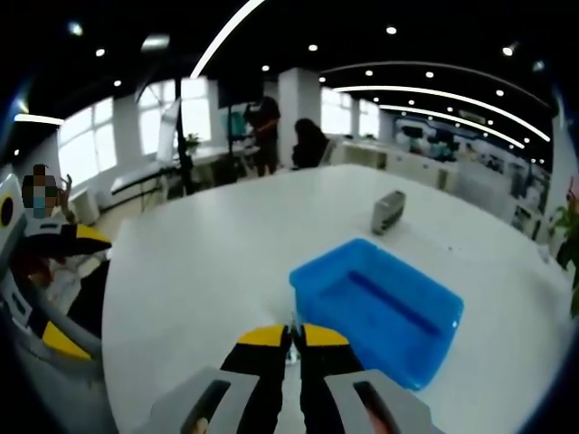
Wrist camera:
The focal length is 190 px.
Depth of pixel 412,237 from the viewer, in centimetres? 35.4 centimetres
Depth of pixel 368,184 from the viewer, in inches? 26.9 inches
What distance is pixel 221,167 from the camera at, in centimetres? 259.4 centimetres
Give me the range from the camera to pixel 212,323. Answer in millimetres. 193 millimetres
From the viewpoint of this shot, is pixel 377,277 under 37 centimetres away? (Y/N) Y
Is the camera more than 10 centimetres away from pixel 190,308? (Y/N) Y
